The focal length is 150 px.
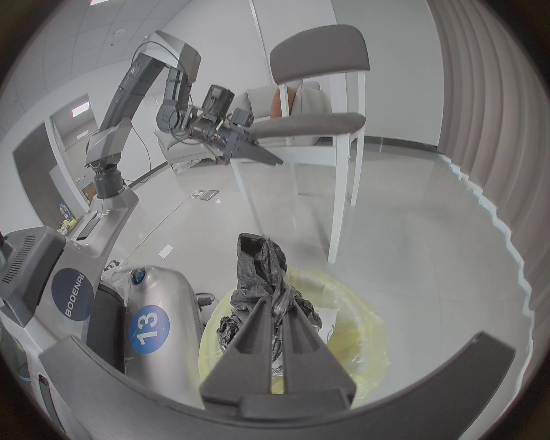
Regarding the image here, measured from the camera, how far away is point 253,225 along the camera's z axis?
2.014 feet

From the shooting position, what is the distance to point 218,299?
39.8 centimetres
